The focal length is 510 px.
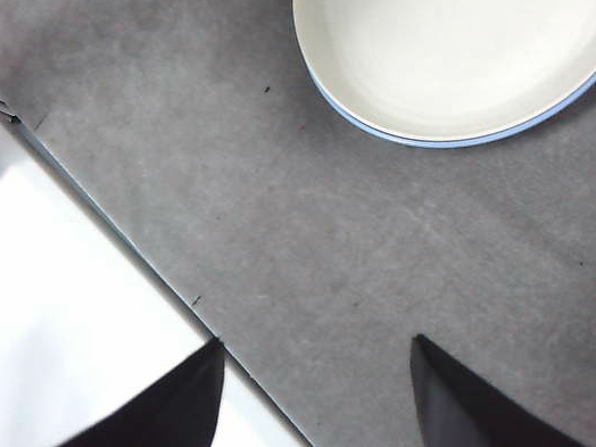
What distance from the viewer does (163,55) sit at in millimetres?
413

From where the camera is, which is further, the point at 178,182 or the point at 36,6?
the point at 36,6

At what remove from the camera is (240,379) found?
333 millimetres

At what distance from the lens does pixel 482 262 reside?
0.962 ft

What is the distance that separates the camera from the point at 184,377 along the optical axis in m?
0.100

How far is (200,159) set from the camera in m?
0.381

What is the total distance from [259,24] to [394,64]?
11.5cm

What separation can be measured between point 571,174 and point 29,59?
0.450 meters

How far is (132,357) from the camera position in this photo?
1.187 ft

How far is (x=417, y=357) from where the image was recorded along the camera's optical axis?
11.1cm

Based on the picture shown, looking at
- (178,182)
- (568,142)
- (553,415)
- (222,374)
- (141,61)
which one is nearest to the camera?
(222,374)

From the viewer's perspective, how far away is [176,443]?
0.092 m

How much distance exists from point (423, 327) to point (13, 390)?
12.25 inches

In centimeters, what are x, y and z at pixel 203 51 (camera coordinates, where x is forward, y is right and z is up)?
(40.0, -7.3, 13.2)

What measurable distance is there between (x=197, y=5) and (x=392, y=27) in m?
0.166

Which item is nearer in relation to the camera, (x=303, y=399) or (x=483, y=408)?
(x=483, y=408)

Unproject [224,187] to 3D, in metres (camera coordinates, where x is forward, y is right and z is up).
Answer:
(0.368, -0.052, 0.026)

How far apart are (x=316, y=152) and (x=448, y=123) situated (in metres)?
0.089

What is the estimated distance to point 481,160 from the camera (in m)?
0.306

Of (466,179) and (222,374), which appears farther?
(466,179)

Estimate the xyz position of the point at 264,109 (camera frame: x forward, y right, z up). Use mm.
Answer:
(370, -24, 82)

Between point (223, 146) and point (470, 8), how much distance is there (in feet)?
0.617

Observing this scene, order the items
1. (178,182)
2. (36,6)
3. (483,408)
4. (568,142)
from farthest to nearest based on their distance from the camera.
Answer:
(36,6) > (178,182) > (568,142) > (483,408)
